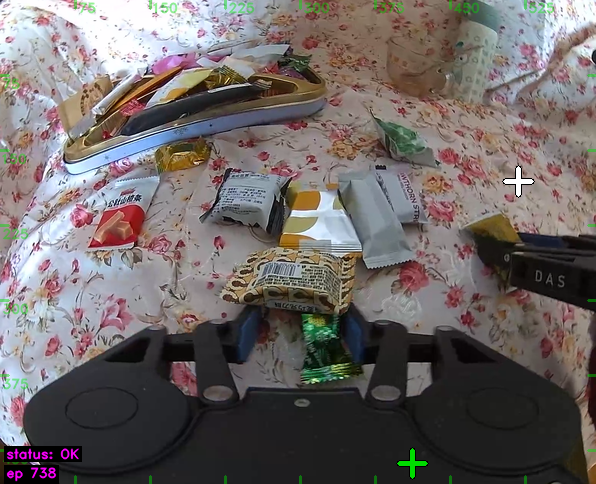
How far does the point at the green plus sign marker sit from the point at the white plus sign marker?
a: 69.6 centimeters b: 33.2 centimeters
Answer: b
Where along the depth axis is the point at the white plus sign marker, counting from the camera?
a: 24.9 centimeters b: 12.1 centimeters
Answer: a
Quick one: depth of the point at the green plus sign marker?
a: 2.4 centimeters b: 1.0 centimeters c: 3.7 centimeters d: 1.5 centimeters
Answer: c
